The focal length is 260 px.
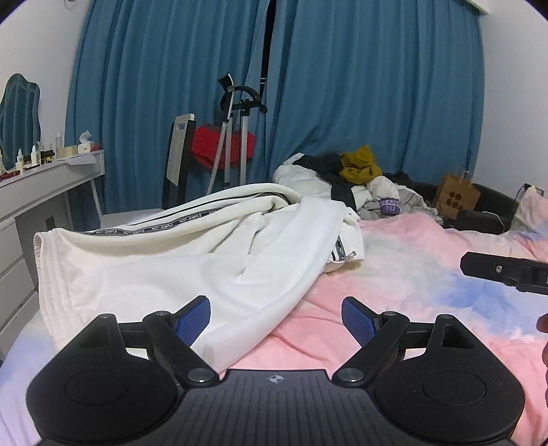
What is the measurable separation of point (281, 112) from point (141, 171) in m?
1.045

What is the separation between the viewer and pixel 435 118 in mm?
1546

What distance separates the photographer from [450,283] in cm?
50.7

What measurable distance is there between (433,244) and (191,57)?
1.751 metres

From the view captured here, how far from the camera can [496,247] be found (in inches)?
26.82

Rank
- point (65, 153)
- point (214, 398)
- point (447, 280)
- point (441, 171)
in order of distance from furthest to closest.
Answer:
point (441, 171)
point (65, 153)
point (447, 280)
point (214, 398)

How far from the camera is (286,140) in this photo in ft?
5.377

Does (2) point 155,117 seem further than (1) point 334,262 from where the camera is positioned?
Yes

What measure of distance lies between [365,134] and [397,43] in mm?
820

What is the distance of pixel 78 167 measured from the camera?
45.09 inches

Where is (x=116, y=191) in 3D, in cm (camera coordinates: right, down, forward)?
(-117.8, -33.2, 160.1)

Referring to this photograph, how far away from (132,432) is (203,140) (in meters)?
1.633

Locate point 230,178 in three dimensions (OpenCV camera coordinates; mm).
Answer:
(-298, -373, 1612)

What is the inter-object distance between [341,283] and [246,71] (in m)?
1.579

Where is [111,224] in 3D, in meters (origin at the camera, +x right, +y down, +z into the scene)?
(-0.889, -0.064, 1.175)

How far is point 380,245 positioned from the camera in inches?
24.43

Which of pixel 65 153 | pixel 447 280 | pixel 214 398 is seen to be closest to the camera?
pixel 214 398

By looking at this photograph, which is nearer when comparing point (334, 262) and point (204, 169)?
point (334, 262)

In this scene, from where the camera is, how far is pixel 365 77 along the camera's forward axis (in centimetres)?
148.6

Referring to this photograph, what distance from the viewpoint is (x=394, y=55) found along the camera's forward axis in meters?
1.392

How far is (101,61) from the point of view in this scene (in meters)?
1.242

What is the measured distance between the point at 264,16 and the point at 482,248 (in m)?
1.856

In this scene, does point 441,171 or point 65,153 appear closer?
point 65,153
